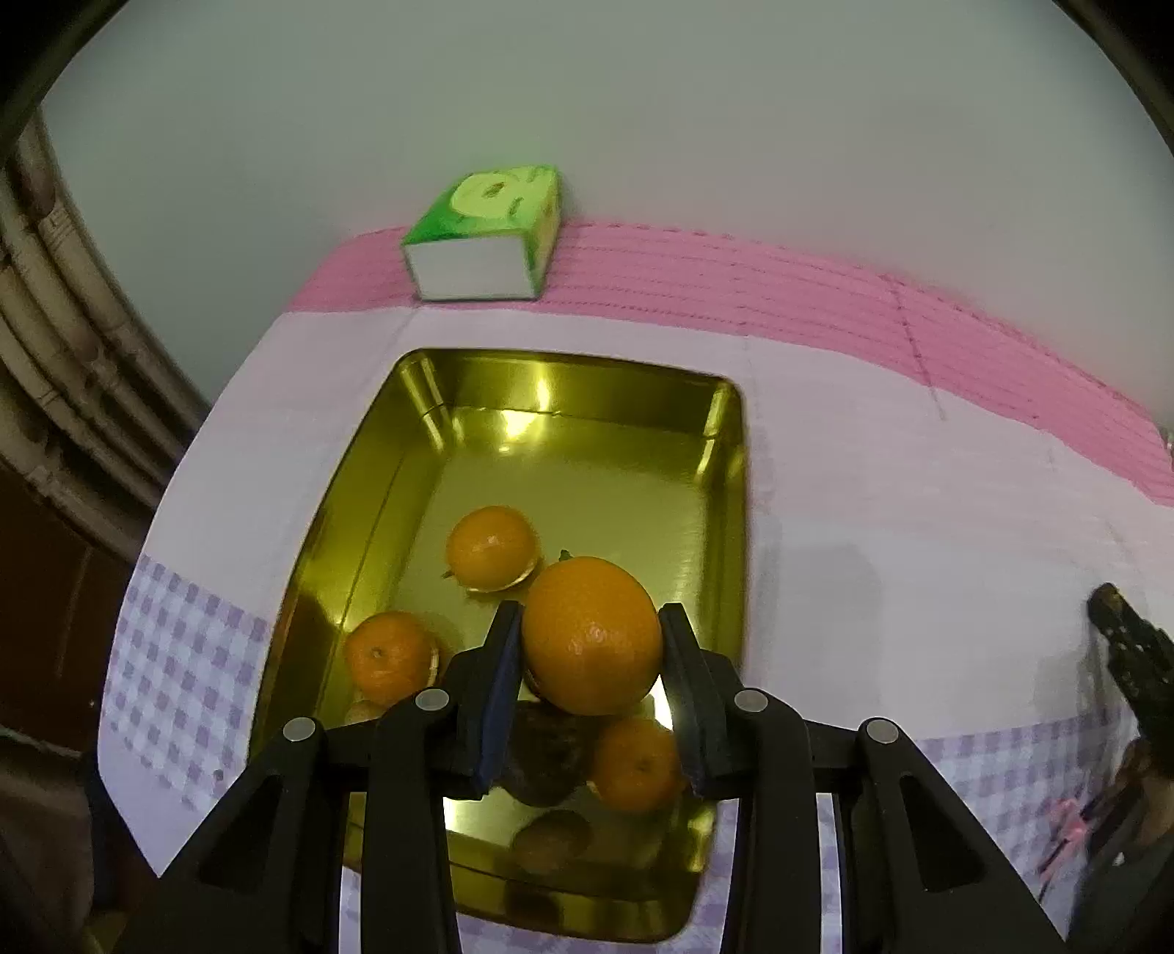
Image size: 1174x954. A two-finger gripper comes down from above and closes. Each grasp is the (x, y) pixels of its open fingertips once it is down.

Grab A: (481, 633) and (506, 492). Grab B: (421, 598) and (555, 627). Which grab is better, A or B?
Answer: A

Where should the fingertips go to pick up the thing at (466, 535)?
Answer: [[438, 593], [555, 525]]

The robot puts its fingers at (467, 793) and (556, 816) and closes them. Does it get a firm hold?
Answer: No

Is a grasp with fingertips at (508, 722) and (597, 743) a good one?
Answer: No

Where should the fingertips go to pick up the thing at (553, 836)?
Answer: [[492, 820], [600, 864]]

